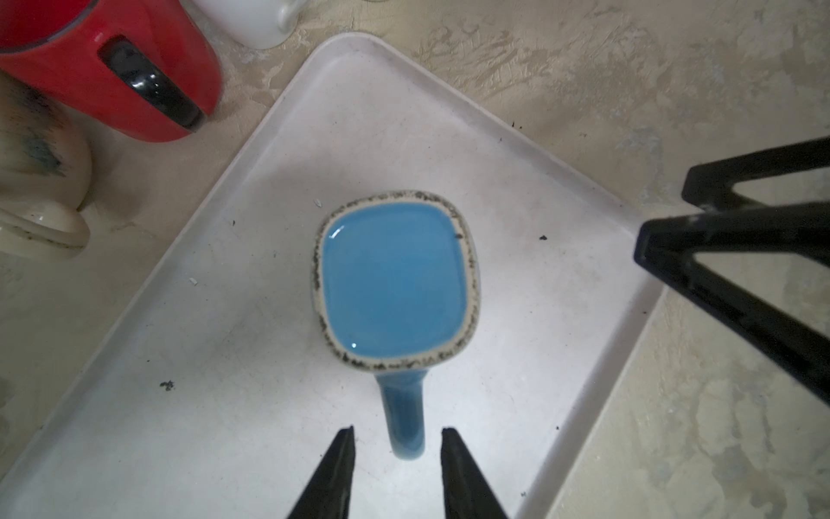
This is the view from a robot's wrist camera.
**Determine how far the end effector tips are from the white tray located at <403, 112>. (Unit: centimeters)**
17.9

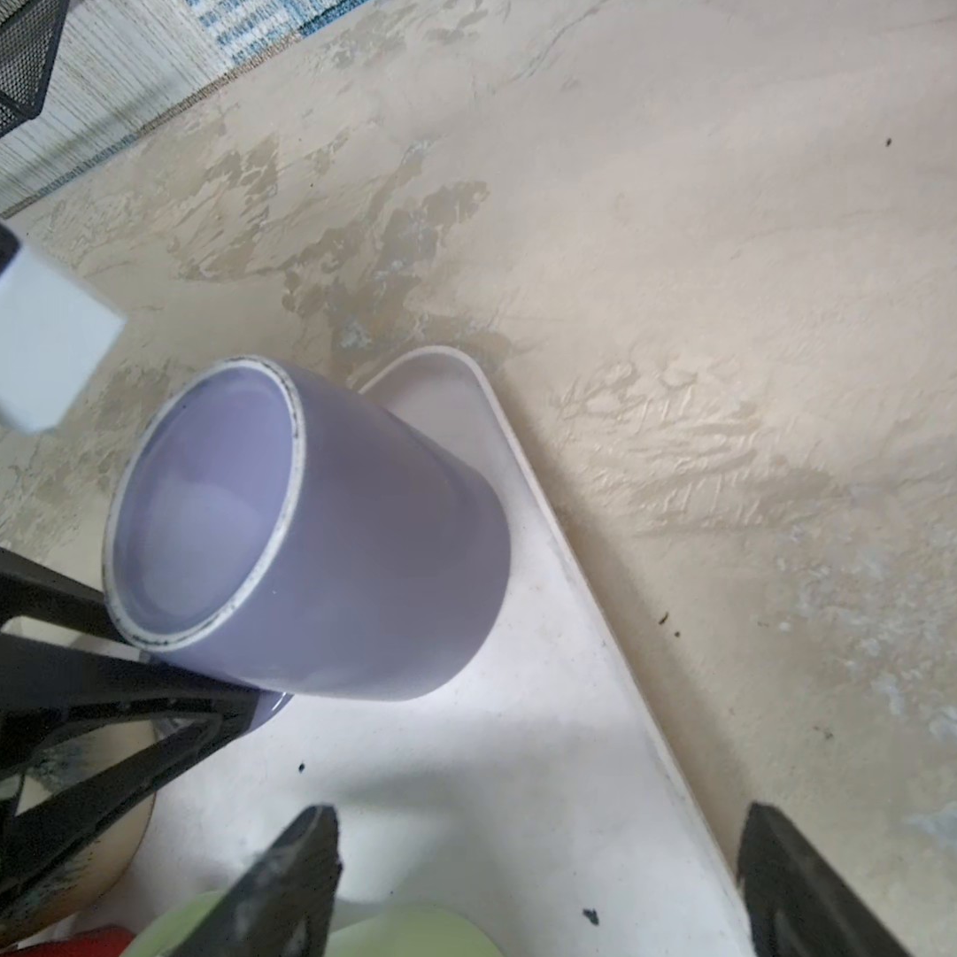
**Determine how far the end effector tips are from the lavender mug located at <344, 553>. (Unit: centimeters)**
8.0

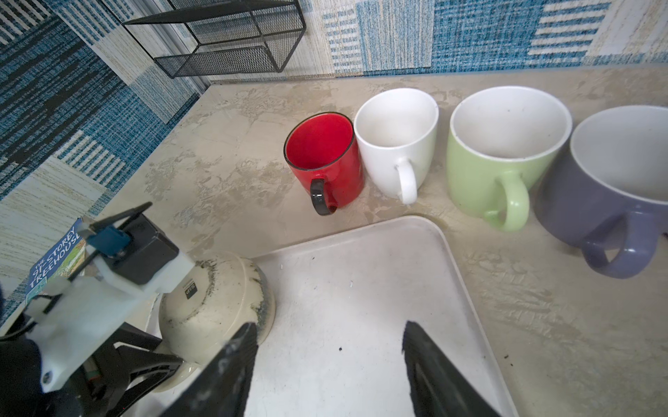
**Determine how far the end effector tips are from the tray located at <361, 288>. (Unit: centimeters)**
17.1

